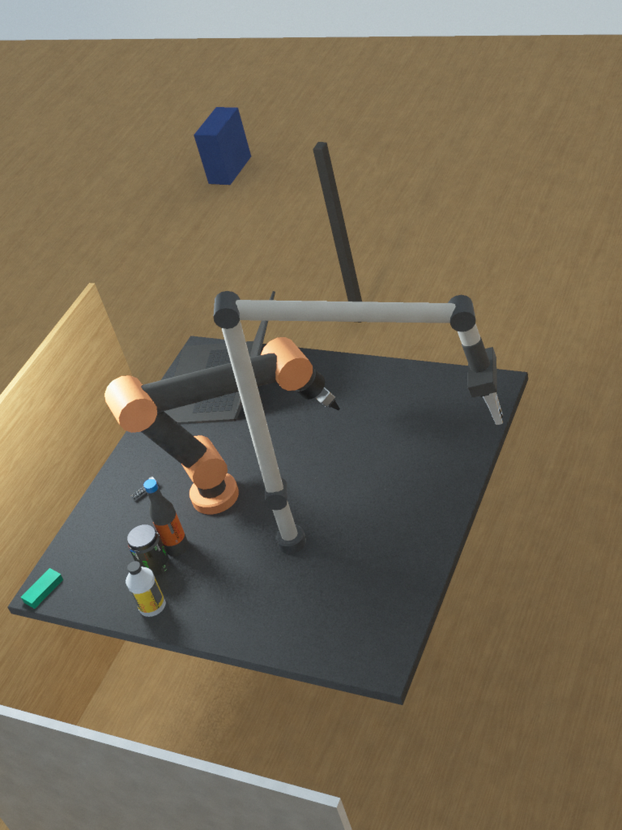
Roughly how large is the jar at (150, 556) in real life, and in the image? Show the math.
Real span ≈ 12.9 cm
Endpoints: (136, 527), (160, 574)
Apparent span = √((160 − 136)² + (574 − 527)²) = 53 px
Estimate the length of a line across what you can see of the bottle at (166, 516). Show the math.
Real span ≈ 5.6 cm
Endpoints: (153, 522), (175, 512)
Apparent span = √((175 − 153)² + (522 − 512)²) = 24 px
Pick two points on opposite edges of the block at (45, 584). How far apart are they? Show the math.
Real span ≈ 10.5 cm
Endpoints: (27, 603), (58, 572)
Apparent span = √((58 − 27)² + (603 − 572)²) = 44 px
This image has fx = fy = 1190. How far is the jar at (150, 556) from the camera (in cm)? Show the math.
Depth = focal length × real span ÷ apparent span = 1190 × 12.9 ÷ 53 = 289.6 cm
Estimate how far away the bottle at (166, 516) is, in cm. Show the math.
Depth = focal length × real span ÷ apparent span = 1190 × 5.6 ÷ 24 = 277.7 cm
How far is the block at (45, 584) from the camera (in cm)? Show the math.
Depth = focal length × real span ÷ apparent span = 1190 × 10.5 ÷ 44 = 284.0 cm
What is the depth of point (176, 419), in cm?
328.4
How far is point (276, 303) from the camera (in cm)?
239.3
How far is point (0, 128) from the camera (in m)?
6.992
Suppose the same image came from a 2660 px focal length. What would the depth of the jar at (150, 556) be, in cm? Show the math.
Depth = focal length × real span ÷ apparent span = 2660 × 12.9 ÷ 53 = 647.4 cm
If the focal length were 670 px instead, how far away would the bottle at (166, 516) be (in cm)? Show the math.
Depth = focal length × real span ÷ apparent span = 670 × 5.6 ÷ 24 = 156.3 cm
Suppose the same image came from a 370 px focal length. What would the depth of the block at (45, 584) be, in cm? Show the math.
Depth = focal length × real span ÷ apparent span = 370 × 10.5 ÷ 44 = 88.3 cm
